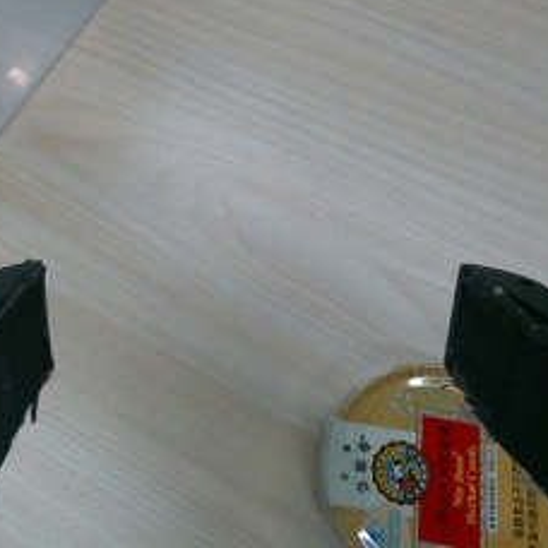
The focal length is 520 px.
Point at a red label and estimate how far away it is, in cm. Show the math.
Location: (450, 438)
Edges: (432, 481), (480, 483)
Size in the image = √((480 − 432)² + (483 − 481)²) = 48 px
Actual size ≈ 1.5 cm
Distance from the camera = focal length × actual size ÷ size in the image = 520 × 1.5 ÷ 48 = 16.2 cm
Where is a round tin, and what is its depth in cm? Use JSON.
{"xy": [426, 486], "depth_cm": 15.9}
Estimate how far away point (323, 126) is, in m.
0.23
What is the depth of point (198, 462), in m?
0.19
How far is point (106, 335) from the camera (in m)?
0.20
